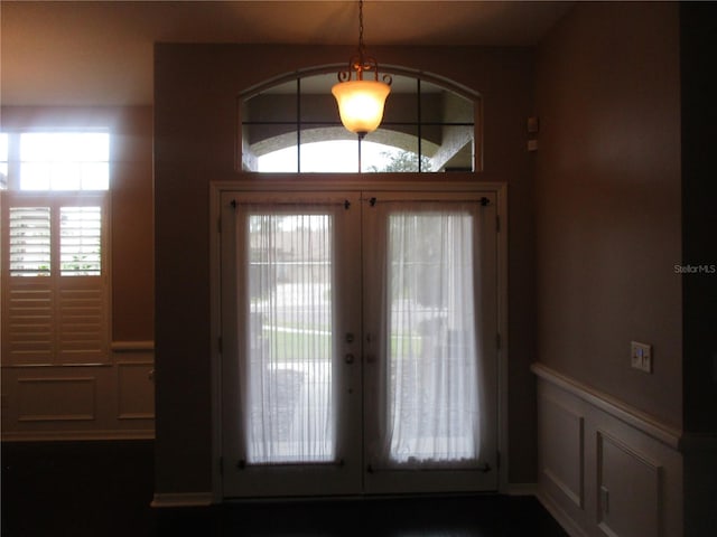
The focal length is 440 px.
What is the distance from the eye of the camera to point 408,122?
3.03 metres

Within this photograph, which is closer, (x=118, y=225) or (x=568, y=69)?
(x=568, y=69)

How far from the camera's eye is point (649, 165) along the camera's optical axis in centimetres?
188

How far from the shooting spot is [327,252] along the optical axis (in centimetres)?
286

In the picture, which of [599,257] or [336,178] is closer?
[599,257]

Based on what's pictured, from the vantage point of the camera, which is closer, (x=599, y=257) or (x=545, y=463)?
(x=599, y=257)

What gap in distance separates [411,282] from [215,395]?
4.86ft

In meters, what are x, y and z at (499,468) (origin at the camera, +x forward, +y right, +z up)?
(2.93, 0.94, -1.34)

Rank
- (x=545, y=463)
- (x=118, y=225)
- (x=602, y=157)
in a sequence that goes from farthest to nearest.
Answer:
(x=118, y=225) > (x=545, y=463) > (x=602, y=157)

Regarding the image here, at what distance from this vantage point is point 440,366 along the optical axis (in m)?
2.88

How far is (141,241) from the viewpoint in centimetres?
394

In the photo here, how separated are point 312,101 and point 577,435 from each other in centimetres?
266

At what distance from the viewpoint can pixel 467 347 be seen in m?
2.89

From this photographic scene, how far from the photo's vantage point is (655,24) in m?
1.84

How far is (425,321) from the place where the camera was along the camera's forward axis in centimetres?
288

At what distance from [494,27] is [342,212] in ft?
4.87

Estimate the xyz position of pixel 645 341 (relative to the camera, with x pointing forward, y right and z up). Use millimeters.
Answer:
(1910, 1257, -321)

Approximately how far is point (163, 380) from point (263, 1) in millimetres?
2381

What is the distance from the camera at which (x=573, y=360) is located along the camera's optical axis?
8.19 feet

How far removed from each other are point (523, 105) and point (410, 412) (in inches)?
86.3

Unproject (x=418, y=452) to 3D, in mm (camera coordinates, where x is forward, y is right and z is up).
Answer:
(2891, 397, -1220)

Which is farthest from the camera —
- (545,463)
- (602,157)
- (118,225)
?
(118,225)

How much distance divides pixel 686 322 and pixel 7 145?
5143 millimetres
